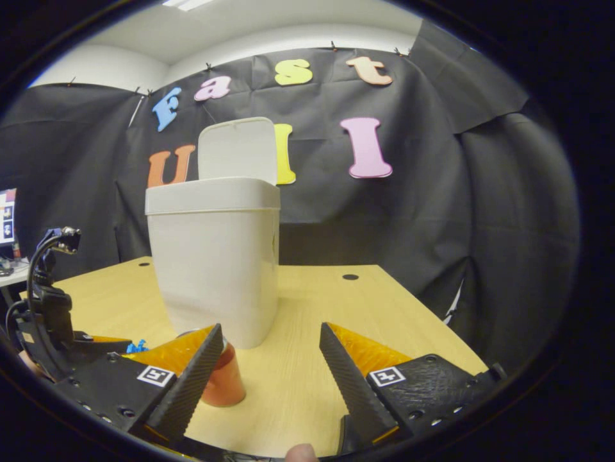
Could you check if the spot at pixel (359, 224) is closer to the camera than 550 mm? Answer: nope
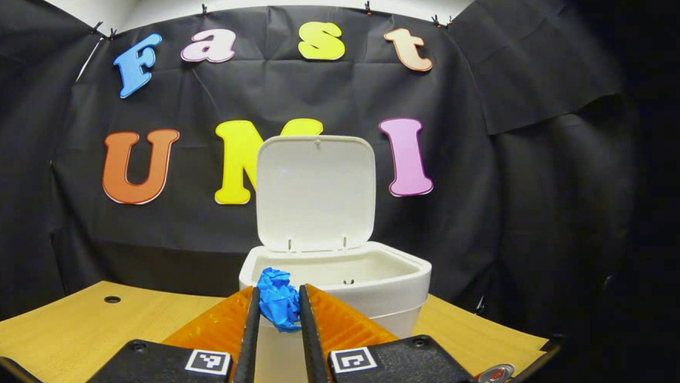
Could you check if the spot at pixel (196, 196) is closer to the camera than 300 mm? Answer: nope
